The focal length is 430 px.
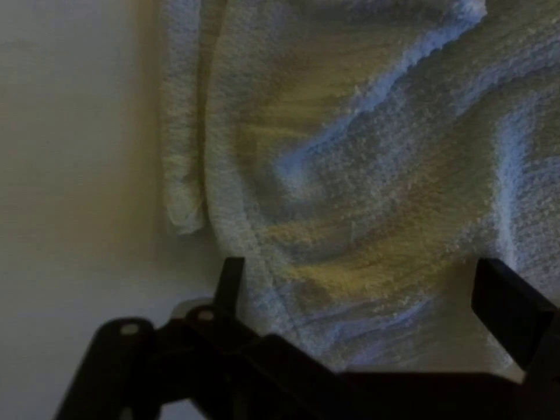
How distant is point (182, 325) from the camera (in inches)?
4.44

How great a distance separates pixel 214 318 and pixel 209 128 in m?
0.074

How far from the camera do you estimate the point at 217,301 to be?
12.5 centimetres

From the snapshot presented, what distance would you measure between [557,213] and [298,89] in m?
0.114

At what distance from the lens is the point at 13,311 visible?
0.165 metres

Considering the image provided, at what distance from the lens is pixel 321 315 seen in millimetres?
172

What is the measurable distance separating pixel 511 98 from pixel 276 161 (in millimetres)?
86

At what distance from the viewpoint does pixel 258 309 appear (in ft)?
0.558

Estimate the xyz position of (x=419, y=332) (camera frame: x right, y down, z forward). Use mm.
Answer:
(57, 50, 174)

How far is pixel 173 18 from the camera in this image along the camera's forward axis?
0.153 m

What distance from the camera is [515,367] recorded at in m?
0.182

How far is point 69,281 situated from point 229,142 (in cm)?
8.2

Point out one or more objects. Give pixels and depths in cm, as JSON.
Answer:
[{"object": "off-white towel", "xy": [372, 146], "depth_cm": 15.8}]

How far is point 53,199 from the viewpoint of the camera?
0.526 ft

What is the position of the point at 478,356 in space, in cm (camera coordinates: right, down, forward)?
(8.1, 6.0, 17.5)
